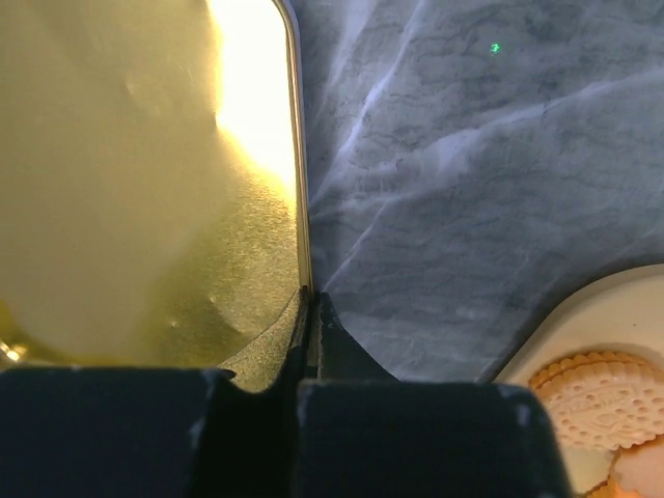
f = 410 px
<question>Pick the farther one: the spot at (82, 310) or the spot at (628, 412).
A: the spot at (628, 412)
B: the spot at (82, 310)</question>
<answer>B</answer>
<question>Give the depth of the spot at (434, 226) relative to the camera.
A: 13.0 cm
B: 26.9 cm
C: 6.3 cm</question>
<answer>A</answer>
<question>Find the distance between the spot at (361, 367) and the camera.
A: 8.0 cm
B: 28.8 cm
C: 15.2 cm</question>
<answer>A</answer>
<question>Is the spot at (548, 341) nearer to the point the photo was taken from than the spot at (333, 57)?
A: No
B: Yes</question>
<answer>A</answer>
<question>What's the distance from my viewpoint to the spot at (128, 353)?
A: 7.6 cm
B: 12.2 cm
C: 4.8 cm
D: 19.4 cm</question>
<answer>D</answer>
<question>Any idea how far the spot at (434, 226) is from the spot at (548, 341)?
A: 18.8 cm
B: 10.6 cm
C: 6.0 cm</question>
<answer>C</answer>
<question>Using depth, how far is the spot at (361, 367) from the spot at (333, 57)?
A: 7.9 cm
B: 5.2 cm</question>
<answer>A</answer>
